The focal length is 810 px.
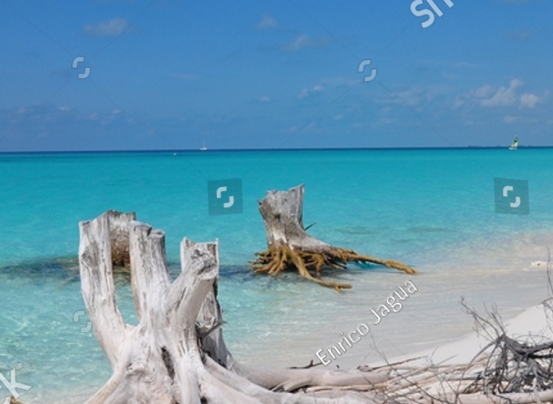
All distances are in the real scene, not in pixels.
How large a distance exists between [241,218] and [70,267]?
10722 mm

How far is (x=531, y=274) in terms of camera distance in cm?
1455

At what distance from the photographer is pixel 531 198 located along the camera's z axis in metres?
35.5

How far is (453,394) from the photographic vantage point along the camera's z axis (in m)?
5.43

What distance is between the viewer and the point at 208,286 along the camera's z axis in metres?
5.41

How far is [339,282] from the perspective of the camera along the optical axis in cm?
1426

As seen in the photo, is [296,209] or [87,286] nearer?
[87,286]

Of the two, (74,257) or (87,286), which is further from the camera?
(74,257)

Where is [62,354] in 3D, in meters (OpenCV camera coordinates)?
(-2.51, 1.79, 9.29)

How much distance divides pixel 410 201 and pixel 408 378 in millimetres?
28319

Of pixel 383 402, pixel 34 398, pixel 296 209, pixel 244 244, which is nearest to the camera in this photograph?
pixel 383 402

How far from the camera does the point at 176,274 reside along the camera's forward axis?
48.7 feet

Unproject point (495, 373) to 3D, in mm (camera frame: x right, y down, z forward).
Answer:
(1448, 1140, 5431)

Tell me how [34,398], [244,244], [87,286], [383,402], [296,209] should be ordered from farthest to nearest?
[244,244]
[296,209]
[34,398]
[87,286]
[383,402]

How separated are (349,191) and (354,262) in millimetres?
25564

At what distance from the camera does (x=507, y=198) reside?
1515 centimetres

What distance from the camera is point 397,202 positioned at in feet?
109

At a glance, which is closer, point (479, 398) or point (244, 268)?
point (479, 398)

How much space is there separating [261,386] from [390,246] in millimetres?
14015

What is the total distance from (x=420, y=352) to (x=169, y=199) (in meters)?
28.7

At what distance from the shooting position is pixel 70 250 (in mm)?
18476

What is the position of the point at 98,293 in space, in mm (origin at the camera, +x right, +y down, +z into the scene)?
(-1390, 715, 6202)

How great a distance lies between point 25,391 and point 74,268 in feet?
27.0
